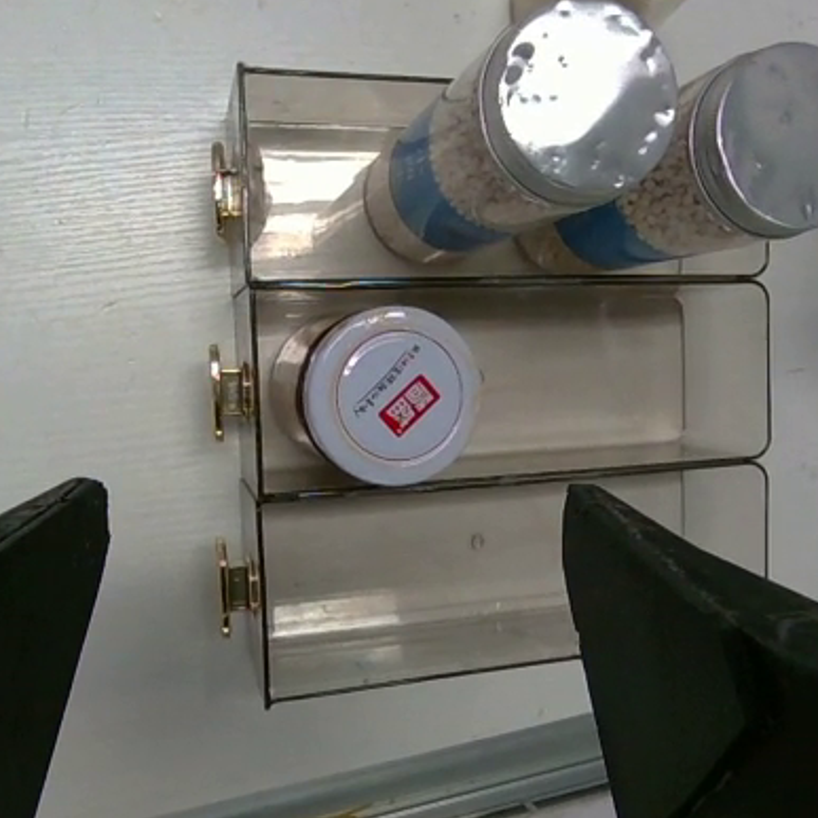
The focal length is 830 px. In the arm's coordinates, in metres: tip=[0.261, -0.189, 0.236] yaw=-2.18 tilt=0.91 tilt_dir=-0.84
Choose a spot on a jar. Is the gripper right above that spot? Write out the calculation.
Jar: at (556, 119)
Spot straight below the gripper: (209, 443)
Offset right in the picture ≈ 0.081 m
Offset up in the picture ≈ 0.097 m
Picture right, in the arm's axes = (cos(yaw), sin(yaw)) = (cos(-2.18), sin(-2.18)) = (-0.572, -0.820)
Picture up, in the arm's axes = (-sin(yaw), cos(yaw)) = (0.820, -0.572)
Move = offset right · picture right + offset up · picture up = 0.081 · (-0.572, -0.820) + 0.097 · (0.820, -0.572) = (0.033, -0.122) m
New position = tip + move = (0.261, -0.189) + (0.033, -0.122) = (0.294, -0.311) m
Length of the move = √(0.033² + (-0.122)²) = 0.126 m
Lined up (within 0.02 m)? 0.126 ≥ 0.02, so no
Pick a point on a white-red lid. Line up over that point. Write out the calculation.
White-red lid: at (392, 377)
Spot straight below the gripper: (209, 443)
Offset right in the picture ≈ 0.051 m
Offset up in the picture ≈ 0.026 m
Picture right, in the arm's axes = (cos(yaw), sin(yaw)) = (cos(-2.18), sin(-2.18)) = (-0.572, -0.820)
Picture up, in the arm's axes = (-sin(yaw), cos(yaw)) = (0.820, -0.572)
Move = offset right · picture right + offset up · picture up = 0.051 · (-0.572, -0.820) + 0.026 · (0.820, -0.572) = (-0.008, -0.057) m
New position = tip + move = (0.261, -0.189) + (-0.008, -0.057) = (0.253, -0.246) m
Length of the move = √((-0.008)² + (-0.057)²) = 0.058 m
Lined up already (within 0.02 m)? 0.058 ≥ 0.02, so no
